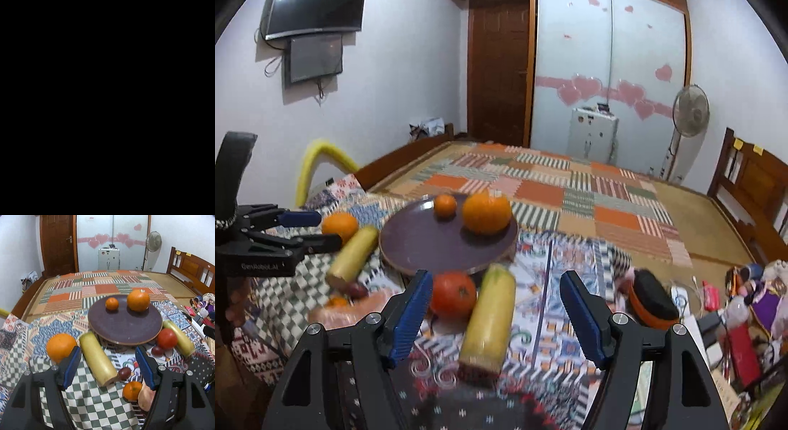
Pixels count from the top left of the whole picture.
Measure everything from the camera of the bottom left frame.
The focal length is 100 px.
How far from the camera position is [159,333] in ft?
0.65

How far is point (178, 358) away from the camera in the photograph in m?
0.18

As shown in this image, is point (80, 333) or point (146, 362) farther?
point (80, 333)

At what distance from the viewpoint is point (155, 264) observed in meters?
1.67

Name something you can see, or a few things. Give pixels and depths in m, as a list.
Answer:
- yellow corn cob (98, 360): 0.158 m
- dark plum (124, 373): 0.156 m
- quilted bed (101, 289): 0.789 m
- peach-coloured fruit (145, 397): 0.106 m
- dark round plate (125, 322): 0.257 m
- patterned cloth (25, 347): 0.201 m

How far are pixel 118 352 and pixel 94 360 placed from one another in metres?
0.06

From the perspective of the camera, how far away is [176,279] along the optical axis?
121.2 cm

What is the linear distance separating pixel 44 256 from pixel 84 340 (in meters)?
2.78

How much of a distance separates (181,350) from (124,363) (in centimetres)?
13.8

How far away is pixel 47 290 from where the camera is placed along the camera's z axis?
0.81 metres

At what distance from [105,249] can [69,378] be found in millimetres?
1781

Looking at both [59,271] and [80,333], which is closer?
[80,333]

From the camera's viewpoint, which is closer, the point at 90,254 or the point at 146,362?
the point at 146,362

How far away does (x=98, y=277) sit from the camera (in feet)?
3.21

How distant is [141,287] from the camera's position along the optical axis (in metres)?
0.85

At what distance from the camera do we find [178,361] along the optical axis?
174 millimetres

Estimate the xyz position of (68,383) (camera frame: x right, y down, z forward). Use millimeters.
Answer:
(-31, 49, 67)

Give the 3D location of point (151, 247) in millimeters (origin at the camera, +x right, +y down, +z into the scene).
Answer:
(760, -1290, 1276)
